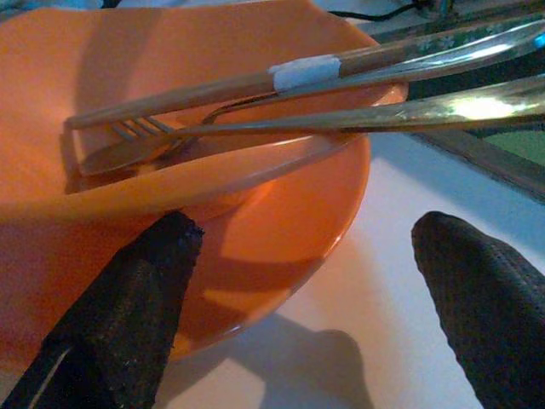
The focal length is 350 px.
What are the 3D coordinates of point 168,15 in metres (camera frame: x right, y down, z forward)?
(-0.060, -0.107, 0.192)

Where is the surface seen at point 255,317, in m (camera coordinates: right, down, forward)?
(-0.006, 0.034, 0.107)

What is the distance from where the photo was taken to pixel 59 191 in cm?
15.1

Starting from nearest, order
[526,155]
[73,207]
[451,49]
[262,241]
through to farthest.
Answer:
[73,207] → [451,49] → [262,241] → [526,155]

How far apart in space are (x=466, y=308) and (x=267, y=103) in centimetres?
9.0

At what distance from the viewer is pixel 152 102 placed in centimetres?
13.8

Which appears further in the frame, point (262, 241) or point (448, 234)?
point (262, 241)

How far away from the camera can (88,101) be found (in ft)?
0.580

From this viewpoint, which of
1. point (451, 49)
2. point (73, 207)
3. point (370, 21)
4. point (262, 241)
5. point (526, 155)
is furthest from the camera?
point (370, 21)

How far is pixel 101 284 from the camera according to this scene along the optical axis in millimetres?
66

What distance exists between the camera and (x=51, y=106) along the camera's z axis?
165 millimetres

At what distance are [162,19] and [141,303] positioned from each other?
0.180 metres

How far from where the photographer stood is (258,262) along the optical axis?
0.416 ft

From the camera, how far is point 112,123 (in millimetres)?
161

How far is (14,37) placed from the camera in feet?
0.518

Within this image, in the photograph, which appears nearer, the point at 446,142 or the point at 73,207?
the point at 73,207

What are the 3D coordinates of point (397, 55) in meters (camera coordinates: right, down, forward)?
(0.038, -0.047, 0.105)

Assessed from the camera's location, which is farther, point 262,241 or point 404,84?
point 262,241

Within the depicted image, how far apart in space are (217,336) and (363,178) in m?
0.086

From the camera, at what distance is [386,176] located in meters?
0.183

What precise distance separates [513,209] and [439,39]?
0.327 ft

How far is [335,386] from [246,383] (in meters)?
0.028
